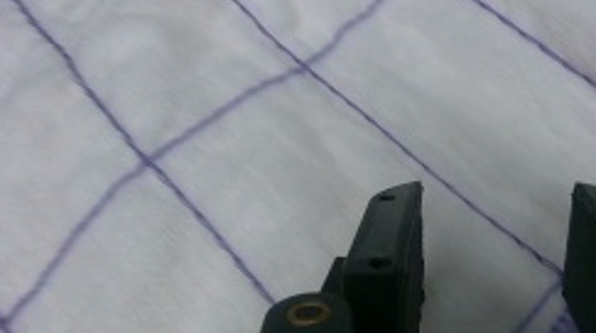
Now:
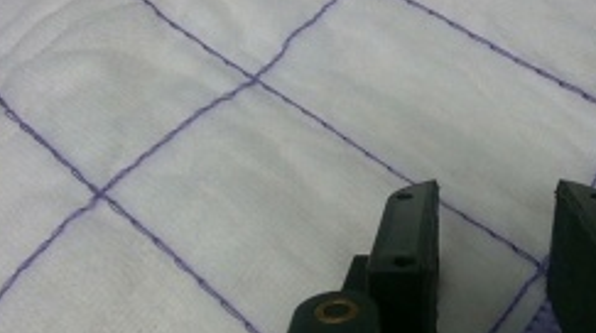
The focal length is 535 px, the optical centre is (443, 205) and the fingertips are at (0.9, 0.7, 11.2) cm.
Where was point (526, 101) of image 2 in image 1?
[569, 111]
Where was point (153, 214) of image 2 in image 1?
[198, 188]
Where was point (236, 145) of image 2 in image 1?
[281, 129]
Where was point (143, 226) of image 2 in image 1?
[187, 199]
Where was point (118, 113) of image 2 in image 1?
[173, 85]
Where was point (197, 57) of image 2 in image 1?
[252, 37]
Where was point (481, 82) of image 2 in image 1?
[526, 86]
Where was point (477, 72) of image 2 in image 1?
[522, 75]
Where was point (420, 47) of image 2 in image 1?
[468, 44]
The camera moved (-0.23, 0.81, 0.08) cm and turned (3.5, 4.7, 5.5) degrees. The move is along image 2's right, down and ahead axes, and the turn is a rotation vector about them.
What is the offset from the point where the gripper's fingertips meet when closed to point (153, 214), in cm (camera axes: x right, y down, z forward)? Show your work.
In image 1: (198, 188)
Lens distortion: small
Without the rotation = (198, 188) rotated by (-3.5, -4.7, -5.5) degrees = (143, 247)
Parallax in y = 247 − 214 = 33 px
Pixels from centre = 247 − 205 = 42 px
Depth = (focal length × move down − pixels from centre × move ahead) / parallax = (535 × 0.81 − 42 × 0.08) / 33 = (433.35 − 3.36) / 33 = 429.99 / 33 = 13.0 cm
Right of the camera = (x − centre x) × depth / focal length = (153 − 443) × 13.0 / 535 = -7.0 cm
Down from the camera = (y − centre y) × depth / focal length = (214 − 205) × 13.0 / 535 = 0.2 cm
From the fingertips = (right, down, depth) − fingertips = (-7.0, 0.2, 13.0) − (0.9, 0.7, 11.2) = (-7.9, -0.5, 1.8) cm
Between the fingers? no
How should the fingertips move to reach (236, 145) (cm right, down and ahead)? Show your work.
In image 1: (281, 129)
Lens distortion: small
Without the rotation = (281, 129) rotated by (-3.5, -4.7, -5.5) degrees = (228, 179)
Parallax in y = 179 − 145 = 34 px
Pixels from centre = 179 − 205 = -26 px
Depth = (focal length × move down − pixels from centre × move ahead) / parallax = (535 × 0.81 − (-26) × 0.08) / 34 = (433.35 − (-2.08)) / 34 = 435.43 / 34 = 12.8 cm
Right of the camera = (x − centre x) × depth / focal length = (236 − 443) × 12.8 / 535 = -5.0 cm
Down from the camera = (y − centre y) × depth / focal length = (145 − 205) × 12.8 / 535 = -1.4 cm
From the fingertips = (right, down, depth) − fingertips = (-5.0, -1.4, 12.8) − (0.9, 0.7, 11.2) = (-5.9, -2.1, 1.6) cm
Between the fingers? no
